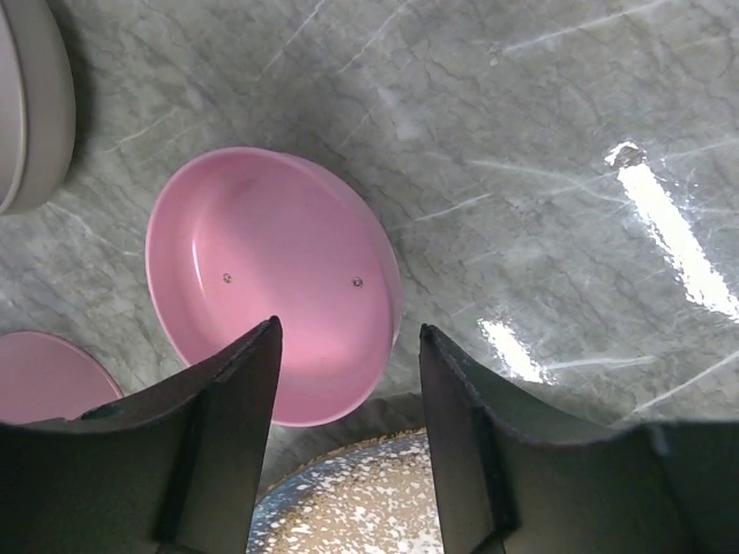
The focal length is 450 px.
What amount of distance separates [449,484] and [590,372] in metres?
0.117

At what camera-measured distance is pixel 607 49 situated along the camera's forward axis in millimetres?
155

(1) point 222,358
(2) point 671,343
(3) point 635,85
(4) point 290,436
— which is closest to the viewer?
(1) point 222,358

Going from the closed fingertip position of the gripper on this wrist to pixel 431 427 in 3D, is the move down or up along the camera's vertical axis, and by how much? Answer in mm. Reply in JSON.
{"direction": "down", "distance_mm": 23}

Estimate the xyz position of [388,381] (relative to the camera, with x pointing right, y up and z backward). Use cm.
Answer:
(0.9, -4.7, -20.8)

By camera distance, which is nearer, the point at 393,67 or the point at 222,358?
the point at 222,358

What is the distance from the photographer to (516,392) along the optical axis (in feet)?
0.298

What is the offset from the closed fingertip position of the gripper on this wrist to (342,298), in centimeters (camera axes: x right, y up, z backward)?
(-0.5, 1.0, -3.7)

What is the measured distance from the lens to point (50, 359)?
9.71 inches

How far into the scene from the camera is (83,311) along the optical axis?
0.233 meters

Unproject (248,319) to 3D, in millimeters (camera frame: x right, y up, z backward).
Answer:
(-54, -18, -206)

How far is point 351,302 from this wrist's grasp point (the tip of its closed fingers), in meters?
0.036

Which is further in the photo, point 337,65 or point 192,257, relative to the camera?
point 192,257

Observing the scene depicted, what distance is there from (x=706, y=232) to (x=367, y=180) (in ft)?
0.419

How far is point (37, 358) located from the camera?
24.8cm

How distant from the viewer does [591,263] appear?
6.89 inches

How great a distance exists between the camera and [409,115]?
17.4 cm

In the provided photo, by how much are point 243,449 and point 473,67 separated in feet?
0.487

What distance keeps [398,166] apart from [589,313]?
0.096m

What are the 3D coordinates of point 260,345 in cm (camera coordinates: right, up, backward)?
(-2.9, -1.8, -12.2)

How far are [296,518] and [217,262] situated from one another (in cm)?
13.4

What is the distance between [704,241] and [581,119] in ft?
0.212

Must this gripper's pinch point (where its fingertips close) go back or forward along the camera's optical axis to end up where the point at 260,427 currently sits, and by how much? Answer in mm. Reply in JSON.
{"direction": "back", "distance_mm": 26}

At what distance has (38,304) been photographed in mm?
237

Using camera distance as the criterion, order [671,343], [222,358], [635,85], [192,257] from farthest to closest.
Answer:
[192,257]
[671,343]
[635,85]
[222,358]

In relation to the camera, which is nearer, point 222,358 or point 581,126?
point 222,358

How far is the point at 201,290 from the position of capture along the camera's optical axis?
0.680 feet
